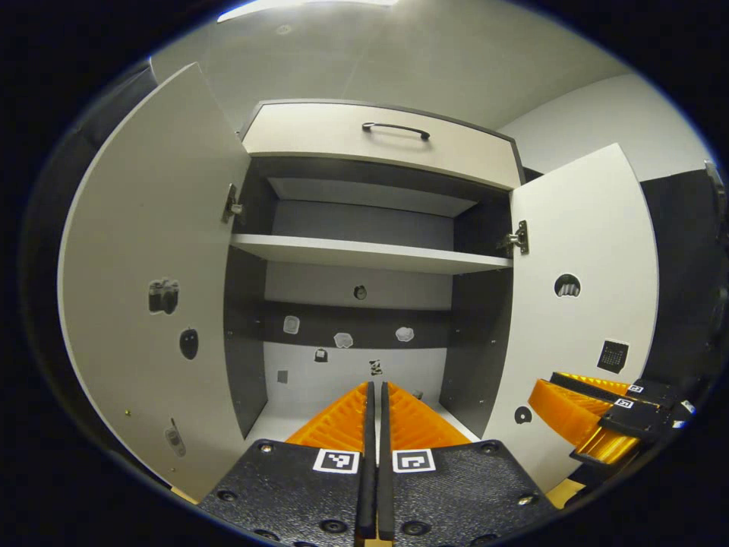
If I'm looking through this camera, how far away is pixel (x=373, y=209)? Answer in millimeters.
602 mm
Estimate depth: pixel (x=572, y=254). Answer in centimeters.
22.1 cm
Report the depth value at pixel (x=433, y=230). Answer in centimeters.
61.0 cm
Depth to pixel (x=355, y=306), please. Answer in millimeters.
597 mm
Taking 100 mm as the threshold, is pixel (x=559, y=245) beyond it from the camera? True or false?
true
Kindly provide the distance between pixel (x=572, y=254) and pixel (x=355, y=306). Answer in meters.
0.486 m
